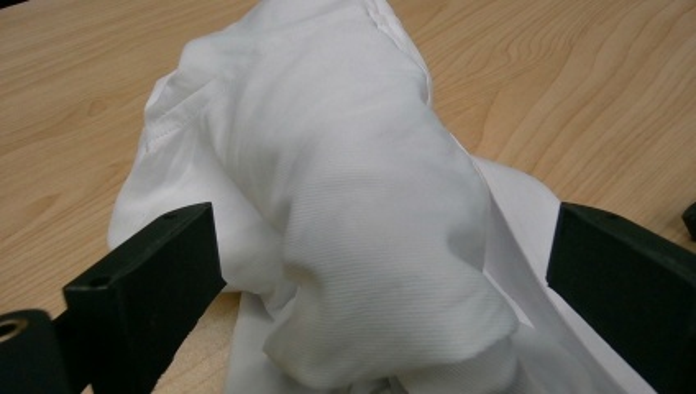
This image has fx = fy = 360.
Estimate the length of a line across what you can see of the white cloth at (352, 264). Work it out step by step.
Actual span ≈ 13.3 cm
Endpoints: (230, 361), (484, 161)
Span in pixels = √((484 - 230)² + (361 - 161)²) = 323 px
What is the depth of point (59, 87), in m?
0.238
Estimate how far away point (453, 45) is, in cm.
25.5
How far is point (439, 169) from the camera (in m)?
0.087
